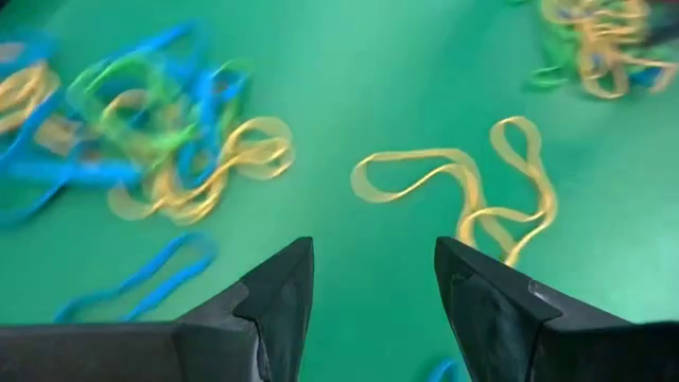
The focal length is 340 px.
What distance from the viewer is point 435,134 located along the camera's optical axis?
0.245 m

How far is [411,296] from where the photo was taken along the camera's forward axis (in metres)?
0.205

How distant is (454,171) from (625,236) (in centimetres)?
13.9

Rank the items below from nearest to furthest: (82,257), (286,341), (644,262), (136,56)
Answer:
(286,341) → (82,257) → (136,56) → (644,262)

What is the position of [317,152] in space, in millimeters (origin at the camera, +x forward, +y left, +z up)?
(223, 16, 27)

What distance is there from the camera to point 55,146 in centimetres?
18.4

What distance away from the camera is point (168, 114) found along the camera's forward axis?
197mm

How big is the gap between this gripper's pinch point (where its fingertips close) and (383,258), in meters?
0.102

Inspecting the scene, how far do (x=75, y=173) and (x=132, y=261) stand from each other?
0.055 m

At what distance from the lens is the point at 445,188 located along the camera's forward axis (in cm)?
23.3

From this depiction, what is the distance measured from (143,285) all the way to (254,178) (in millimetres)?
82

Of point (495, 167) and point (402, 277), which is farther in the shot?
point (495, 167)

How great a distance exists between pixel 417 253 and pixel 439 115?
0.105 meters

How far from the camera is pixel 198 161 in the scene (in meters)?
0.197

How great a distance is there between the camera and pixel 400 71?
257mm

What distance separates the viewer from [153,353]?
0.036 meters

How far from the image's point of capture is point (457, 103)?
25.8 centimetres

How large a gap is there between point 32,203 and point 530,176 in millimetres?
310

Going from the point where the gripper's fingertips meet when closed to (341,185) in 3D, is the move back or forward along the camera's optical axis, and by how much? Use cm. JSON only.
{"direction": "forward", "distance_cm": 10.9}

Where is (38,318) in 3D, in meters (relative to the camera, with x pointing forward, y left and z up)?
(0.165, 0.148, -0.061)

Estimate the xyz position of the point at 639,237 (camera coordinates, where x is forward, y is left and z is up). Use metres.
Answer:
(0.252, -0.220, -0.032)

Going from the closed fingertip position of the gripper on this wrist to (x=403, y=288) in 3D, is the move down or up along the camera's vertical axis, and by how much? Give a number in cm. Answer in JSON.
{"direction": "down", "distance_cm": 3.7}

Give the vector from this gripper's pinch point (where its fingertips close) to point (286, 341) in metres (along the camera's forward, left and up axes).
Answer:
(-0.035, 0.022, -0.013)

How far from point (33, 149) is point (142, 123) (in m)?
0.055

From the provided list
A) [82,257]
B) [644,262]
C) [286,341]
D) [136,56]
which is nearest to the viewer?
[286,341]

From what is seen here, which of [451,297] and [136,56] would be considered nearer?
[451,297]

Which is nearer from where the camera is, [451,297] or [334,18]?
[451,297]
